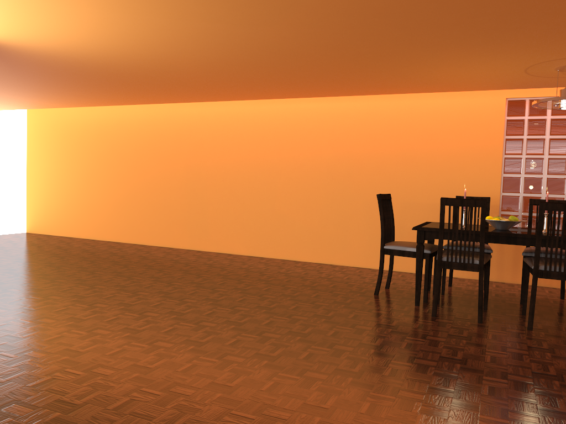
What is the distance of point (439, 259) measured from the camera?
10.7 feet

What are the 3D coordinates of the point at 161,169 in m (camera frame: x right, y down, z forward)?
(-1.53, -0.53, 6.16)

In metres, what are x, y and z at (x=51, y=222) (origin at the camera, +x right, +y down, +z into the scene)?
(-3.29, 0.15, 6.97)

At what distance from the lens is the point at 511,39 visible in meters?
2.77

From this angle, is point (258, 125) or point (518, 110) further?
point (258, 125)

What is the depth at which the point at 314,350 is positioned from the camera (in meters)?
2.52

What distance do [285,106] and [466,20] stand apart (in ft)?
10.1

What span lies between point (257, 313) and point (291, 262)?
7.03 ft

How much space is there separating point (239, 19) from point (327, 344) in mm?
1795

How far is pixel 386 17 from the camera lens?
248 cm

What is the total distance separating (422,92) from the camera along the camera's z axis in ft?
14.4

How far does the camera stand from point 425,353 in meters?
2.55

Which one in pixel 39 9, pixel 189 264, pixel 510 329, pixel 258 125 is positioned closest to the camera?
pixel 39 9

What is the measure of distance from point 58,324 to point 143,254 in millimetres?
2750

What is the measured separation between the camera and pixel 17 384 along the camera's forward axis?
1992 millimetres

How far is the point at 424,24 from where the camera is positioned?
2.56 metres

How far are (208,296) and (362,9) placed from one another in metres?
2.24

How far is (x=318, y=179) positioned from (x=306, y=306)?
84.7 inches

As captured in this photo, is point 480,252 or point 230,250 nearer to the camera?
point 480,252

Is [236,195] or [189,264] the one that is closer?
[189,264]

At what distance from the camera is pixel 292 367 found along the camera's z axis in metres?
2.28

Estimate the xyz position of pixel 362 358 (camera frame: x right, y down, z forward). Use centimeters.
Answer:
(40, 73, 243)

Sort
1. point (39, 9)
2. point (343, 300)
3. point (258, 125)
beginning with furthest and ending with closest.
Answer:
point (258, 125), point (343, 300), point (39, 9)
